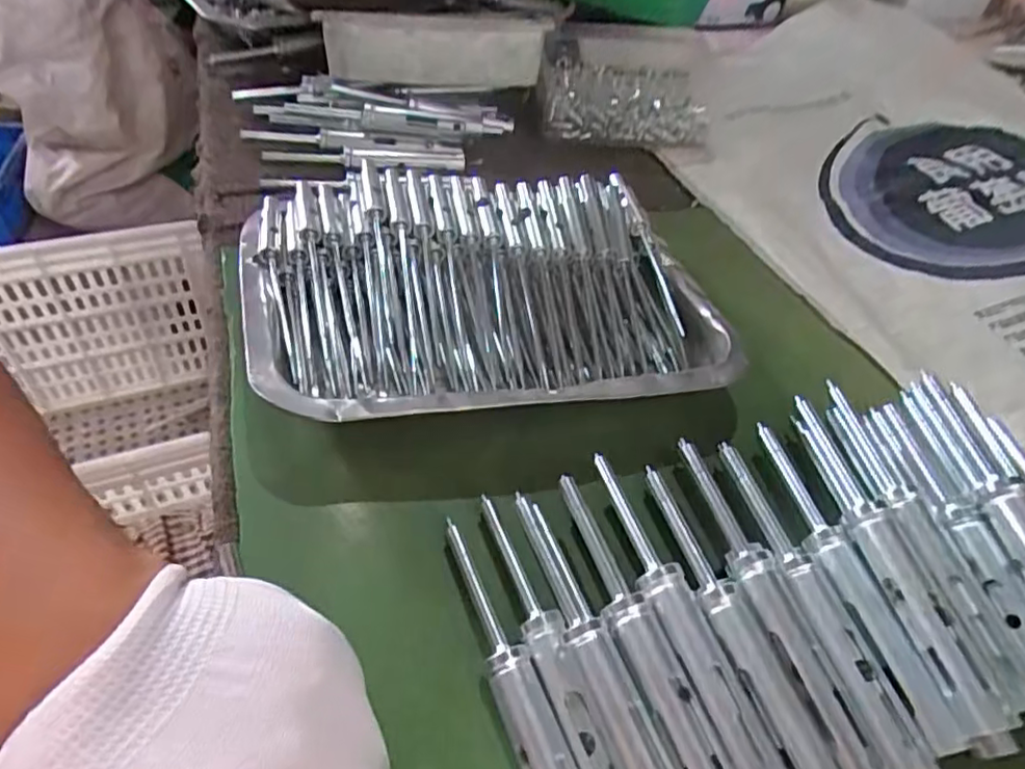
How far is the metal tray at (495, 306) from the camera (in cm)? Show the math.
Edge pixels: (246, 372), (734, 331)
Actual size: about 27.1 cm
Size in pixels = sqrt((734 - 246)^2 + (372 - 331)^2) = 490 px
Focal length: about 660 px
Depth = focal length * actual size / size in pixels = 660 * 27.1 / 490 = 36.5 cm
